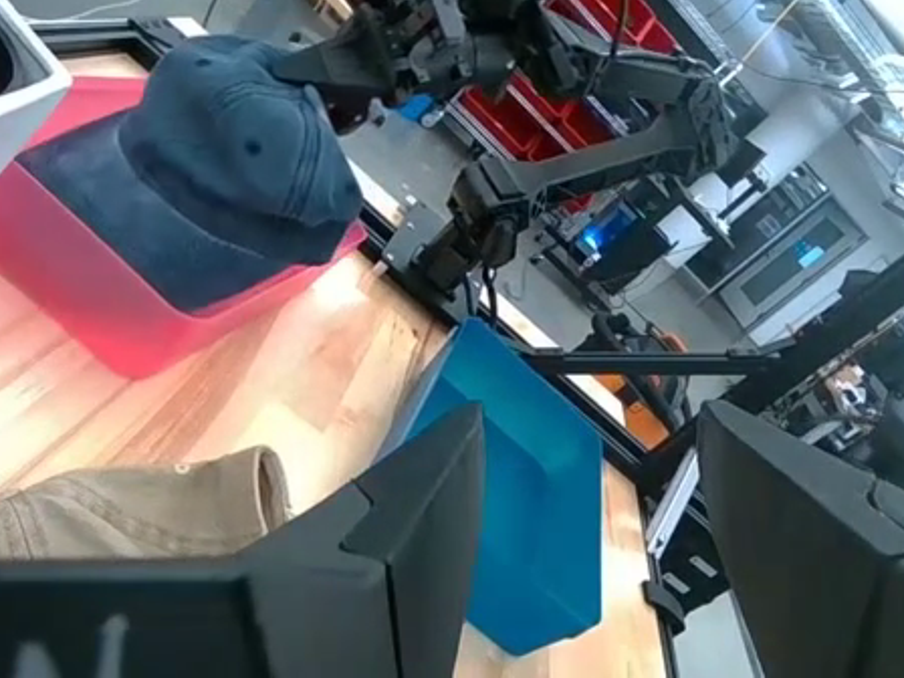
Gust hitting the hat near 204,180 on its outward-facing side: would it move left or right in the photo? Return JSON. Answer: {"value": "right"}
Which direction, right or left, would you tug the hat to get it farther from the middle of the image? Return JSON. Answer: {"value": "left"}
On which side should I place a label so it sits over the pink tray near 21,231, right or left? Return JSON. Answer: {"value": "left"}
